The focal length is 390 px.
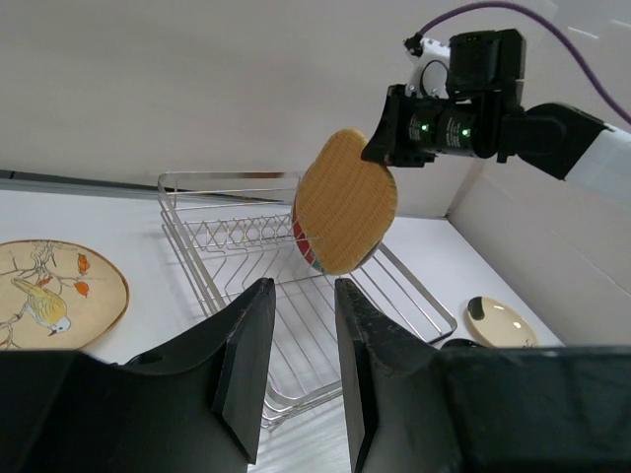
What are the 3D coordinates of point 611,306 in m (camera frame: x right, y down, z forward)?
(0.584, 0.129, 0.759)

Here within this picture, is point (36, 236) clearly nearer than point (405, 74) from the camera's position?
Yes

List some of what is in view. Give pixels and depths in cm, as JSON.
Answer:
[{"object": "held plate", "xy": [347, 212], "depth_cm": 59.4}, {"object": "rack", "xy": [227, 236], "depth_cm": 69.1}, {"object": "small cream dish", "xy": [503, 320], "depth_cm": 77.2}]

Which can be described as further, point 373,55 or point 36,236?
point 373,55

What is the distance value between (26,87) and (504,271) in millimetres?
1031

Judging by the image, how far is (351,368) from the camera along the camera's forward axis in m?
0.10

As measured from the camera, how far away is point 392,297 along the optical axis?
0.72 metres

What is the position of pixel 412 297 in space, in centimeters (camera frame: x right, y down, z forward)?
(18.0, 10.5, 73.8)

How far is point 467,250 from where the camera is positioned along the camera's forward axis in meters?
0.97

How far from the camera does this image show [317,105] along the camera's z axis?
0.75 metres

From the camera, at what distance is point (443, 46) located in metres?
0.45

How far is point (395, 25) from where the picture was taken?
708 millimetres

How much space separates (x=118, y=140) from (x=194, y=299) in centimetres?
31.6

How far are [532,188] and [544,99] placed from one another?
0.20 metres

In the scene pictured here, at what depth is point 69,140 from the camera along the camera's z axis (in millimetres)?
622

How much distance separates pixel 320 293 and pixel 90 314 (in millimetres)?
342

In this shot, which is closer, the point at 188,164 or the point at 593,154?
the point at 593,154

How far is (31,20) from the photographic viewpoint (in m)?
0.51
